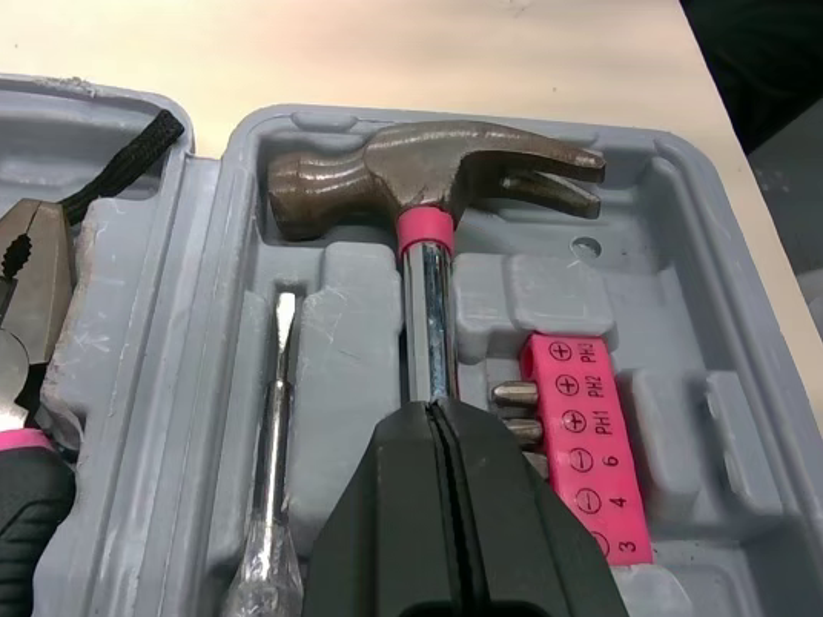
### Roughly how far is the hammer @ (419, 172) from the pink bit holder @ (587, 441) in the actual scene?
About 69 mm

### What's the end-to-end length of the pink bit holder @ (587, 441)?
About 43 mm

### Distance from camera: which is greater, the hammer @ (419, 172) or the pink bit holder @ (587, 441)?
The hammer

